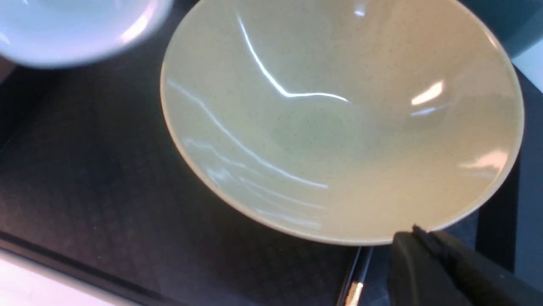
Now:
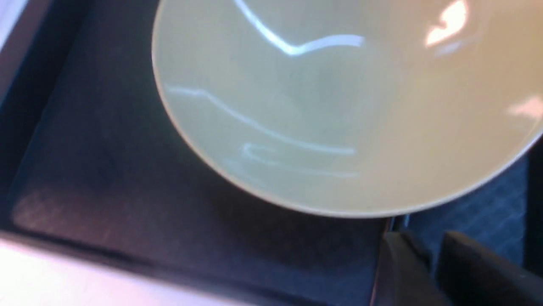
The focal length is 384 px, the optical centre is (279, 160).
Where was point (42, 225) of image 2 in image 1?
[1, 222]
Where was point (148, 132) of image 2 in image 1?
[132, 148]
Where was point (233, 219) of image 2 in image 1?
[203, 243]
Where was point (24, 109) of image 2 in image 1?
[11, 107]
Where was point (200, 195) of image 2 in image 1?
[173, 215]
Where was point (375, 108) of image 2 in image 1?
[352, 158]
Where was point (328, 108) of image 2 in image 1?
[309, 152]
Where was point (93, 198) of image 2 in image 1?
[62, 203]
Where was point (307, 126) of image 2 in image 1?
[288, 164]
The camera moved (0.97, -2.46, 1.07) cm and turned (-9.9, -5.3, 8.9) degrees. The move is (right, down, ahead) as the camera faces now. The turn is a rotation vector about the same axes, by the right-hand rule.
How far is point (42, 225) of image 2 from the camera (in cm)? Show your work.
Same point in image 1: (1, 222)
Lens distortion: small
Without the rotation = (1, 222) rotated by (9.9, 5.3, -8.9) degrees = (64, 190)
Disparity in y = 190 − 225 = -35 px
Pixels from centre = 190 − 160 = 30 px
Depth = (focal length × move down − pixels from centre × move ahead) ÷ disparity = (384 × (-2.46) − 30 × 1.07) ÷ (-35) = (-944.64 − 32.1) ÷ (-35) = -976.74 ÷ (-35) = 27.9 cm
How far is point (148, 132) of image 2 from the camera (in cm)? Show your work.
Same point in image 1: (132, 148)
Lens distortion: small
Without the rotation = (132, 148) rotated by (9.9, 5.3, -8.9) degrees = (164, 102)
Disparity in y = 102 − 132 = -30 px
Pixels from centre = 102 − 160 = -58 px
Depth = (focal length × move down − pixels from centre × move ahead) ÷ disparity = (384 × (-2.46) − (-58) × 1.07) ÷ (-30) = (-944.64 − (-62.06)) ÷ (-30) = -882.58 ÷ (-30) = 29.4 cm
